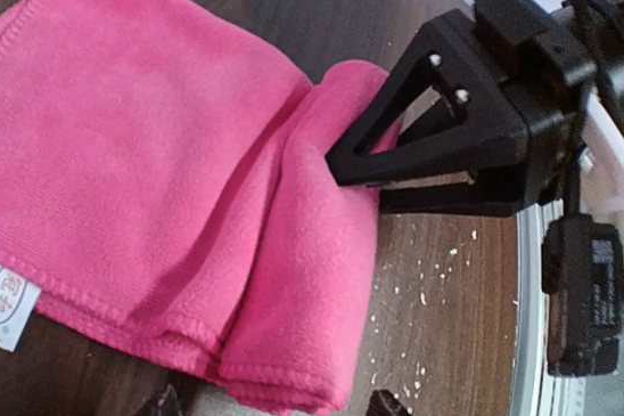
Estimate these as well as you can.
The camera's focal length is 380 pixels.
The photo shows the white care label, relative to the pink towel at (114, 143), on the left.
Gripper direction (vertical, image) to get closer to the pink towel at (114, 143): up.
Sliding the white care label over to the pink towel at (114, 143) would move it in the image in this vertical direction: up.
